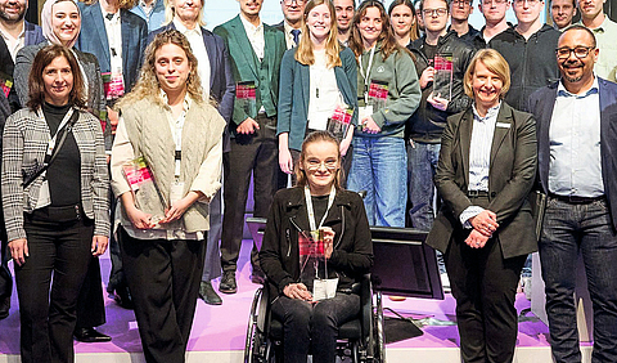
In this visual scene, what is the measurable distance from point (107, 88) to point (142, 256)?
1102 millimetres

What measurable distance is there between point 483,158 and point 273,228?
0.94 meters

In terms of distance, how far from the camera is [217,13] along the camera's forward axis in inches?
292

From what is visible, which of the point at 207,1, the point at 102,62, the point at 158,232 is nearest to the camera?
the point at 158,232

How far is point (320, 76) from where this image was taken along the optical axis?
4592 mm

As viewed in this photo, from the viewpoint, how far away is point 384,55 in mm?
4748

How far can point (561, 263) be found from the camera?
12.3 feet

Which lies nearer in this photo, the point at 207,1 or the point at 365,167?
the point at 365,167

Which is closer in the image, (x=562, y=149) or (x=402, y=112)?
(x=562, y=149)

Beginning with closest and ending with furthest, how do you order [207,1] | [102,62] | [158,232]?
[158,232] → [102,62] → [207,1]

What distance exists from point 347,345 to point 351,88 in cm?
162

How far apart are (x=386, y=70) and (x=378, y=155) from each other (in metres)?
0.45

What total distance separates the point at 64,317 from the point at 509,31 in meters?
2.78

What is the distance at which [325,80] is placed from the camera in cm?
460

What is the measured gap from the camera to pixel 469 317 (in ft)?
12.5

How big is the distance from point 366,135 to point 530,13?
42.2 inches

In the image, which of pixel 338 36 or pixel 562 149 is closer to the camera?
pixel 562 149

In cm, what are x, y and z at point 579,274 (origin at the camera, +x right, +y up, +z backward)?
(125, -43, -412)

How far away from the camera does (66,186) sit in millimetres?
3529

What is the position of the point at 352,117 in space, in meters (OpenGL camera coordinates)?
(0.23, 0.33, -4.61)

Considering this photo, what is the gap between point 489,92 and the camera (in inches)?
147

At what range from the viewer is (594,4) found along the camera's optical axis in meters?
4.62

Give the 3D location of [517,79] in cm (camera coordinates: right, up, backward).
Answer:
(110, 54, -468)
